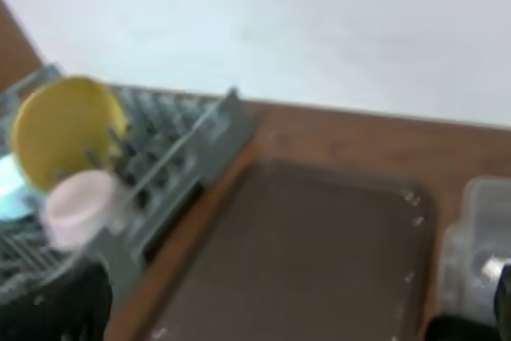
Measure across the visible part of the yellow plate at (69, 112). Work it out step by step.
Actual span ≈ 16.8 cm
Edges: (16, 153), (118, 101)
Span in the image = sqrt((118 - 16)^2 + (153 - 101)^2) = 114 px
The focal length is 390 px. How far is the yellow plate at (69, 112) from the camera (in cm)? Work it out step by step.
Depth = focal length * actual span / span in the image = 390 * 16.8 / 114 = 57.5 cm
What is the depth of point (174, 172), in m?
0.558
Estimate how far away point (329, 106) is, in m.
0.725
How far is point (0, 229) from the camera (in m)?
0.592
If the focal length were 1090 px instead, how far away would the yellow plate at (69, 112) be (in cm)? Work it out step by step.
Depth = focal length * actual span / span in the image = 1090 * 16.8 / 114 = 160.6 cm
